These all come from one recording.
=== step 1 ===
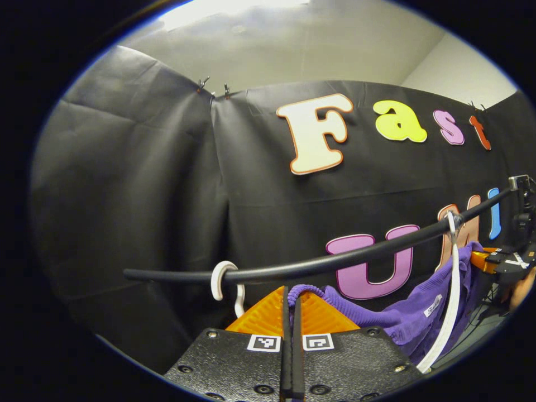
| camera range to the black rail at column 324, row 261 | 0.133 meters. |
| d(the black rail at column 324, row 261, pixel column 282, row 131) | 0.523 meters. |
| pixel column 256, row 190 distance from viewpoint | 0.527 meters. |
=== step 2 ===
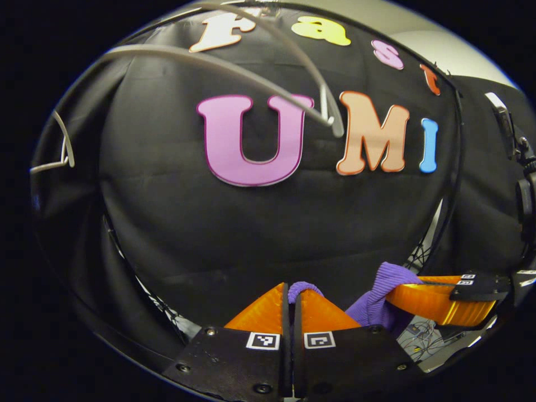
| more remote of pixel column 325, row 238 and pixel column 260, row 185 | Pixel column 325, row 238. |
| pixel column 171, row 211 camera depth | 0.439 meters. |
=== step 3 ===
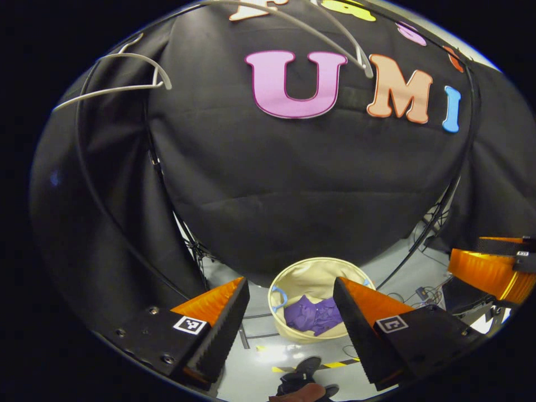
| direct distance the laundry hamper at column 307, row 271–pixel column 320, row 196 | 0.309 meters. |
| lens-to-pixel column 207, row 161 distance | 0.499 meters. |
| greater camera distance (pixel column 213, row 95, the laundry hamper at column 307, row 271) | The laundry hamper at column 307, row 271. |
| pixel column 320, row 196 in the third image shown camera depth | 0.581 meters. |
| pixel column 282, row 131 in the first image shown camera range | 0.549 meters. |
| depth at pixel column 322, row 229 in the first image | 0.472 meters. |
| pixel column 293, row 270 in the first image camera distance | 0.133 meters. |
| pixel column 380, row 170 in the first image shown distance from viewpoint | 0.455 meters. |
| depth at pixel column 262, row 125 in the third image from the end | 0.572 meters. |
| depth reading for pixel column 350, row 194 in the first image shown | 0.467 meters. |
